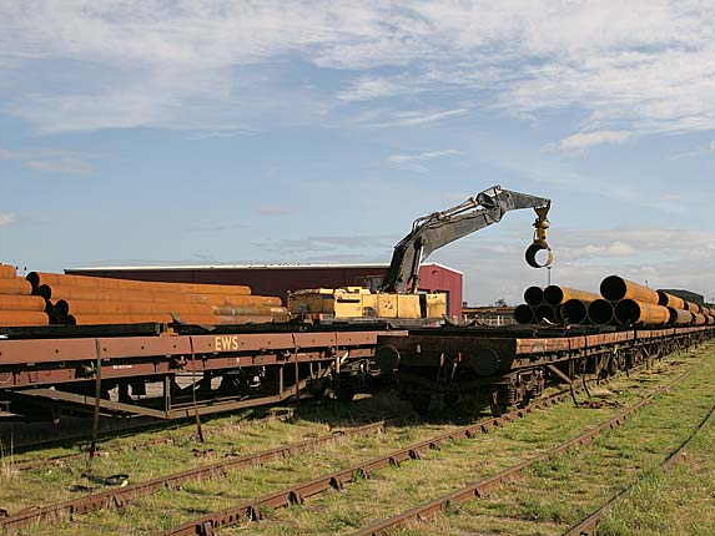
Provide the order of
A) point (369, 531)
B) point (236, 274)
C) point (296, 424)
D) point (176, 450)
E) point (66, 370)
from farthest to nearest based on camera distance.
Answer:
point (236, 274), point (296, 424), point (176, 450), point (66, 370), point (369, 531)

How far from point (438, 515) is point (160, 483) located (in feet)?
8.98

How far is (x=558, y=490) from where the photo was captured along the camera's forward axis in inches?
289

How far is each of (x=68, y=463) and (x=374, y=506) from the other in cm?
386

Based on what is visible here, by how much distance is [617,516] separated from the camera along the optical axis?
244 inches

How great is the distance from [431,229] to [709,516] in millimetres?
15657

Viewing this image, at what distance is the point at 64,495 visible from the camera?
717 cm

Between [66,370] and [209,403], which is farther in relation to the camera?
[209,403]

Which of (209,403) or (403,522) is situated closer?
(403,522)

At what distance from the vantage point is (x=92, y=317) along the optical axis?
15.9 m

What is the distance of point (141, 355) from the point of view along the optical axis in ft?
27.8

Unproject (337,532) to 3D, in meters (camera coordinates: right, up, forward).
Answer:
(-0.16, -2.10, 5.97)

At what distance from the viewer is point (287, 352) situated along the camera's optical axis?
35.9 feet

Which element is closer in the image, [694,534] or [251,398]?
[694,534]

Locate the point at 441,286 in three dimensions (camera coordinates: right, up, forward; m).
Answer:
(5.29, -1.15, 47.70)

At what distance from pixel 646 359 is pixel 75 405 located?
19629 mm

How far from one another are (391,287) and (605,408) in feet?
26.8

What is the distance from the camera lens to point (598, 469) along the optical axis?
27.1ft

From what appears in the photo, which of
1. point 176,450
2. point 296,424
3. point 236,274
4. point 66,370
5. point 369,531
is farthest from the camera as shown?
point 236,274

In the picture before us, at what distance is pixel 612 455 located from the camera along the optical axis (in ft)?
29.7

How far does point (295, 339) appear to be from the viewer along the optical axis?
10926mm

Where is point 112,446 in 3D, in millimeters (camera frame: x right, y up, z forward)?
(-3062, -2243, 9450)

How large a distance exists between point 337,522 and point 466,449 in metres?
3.65
